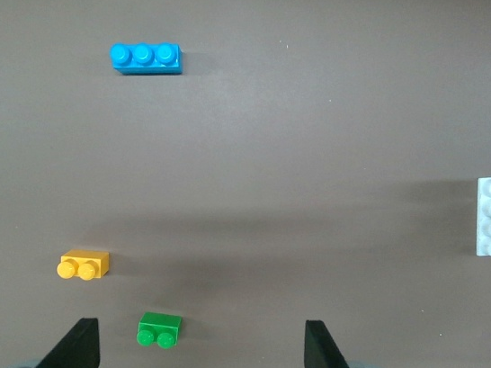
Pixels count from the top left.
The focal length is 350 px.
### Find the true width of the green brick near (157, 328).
Maybe 6.2 cm.

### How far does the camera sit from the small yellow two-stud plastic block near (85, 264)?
Its depth is about 52.5 cm.

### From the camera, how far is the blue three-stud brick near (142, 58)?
Roughly 48.1 cm from the viewpoint.

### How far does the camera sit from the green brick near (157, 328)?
That's 54.5 cm.

